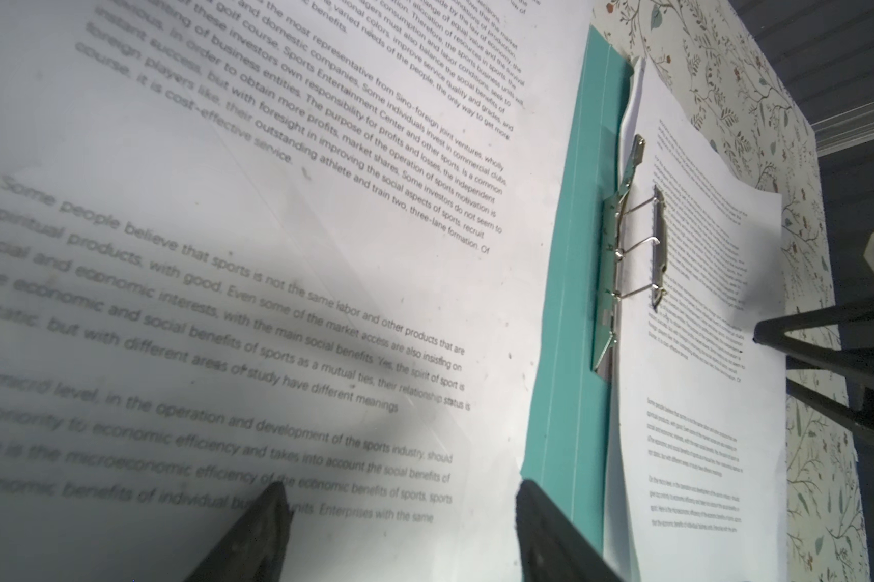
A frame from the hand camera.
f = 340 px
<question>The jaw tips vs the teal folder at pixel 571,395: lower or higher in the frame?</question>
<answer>Lower</answer>
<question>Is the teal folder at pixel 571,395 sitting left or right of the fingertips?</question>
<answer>Right</answer>
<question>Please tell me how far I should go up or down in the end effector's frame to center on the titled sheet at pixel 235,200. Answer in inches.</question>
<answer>Up 2.7 in</answer>
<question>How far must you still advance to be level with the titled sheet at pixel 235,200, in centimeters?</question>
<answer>Roughly 4.1 cm</answer>
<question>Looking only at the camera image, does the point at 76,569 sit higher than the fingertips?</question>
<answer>No</answer>
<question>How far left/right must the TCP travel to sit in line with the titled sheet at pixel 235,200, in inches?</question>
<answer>Left 1.8 in</answer>
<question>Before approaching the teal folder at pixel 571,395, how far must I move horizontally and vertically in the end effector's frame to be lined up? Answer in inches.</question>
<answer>Right 3.3 in, down 0.8 in</answer>
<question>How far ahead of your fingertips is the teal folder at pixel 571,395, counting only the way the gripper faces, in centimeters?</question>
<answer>Roughly 6.6 cm</answer>
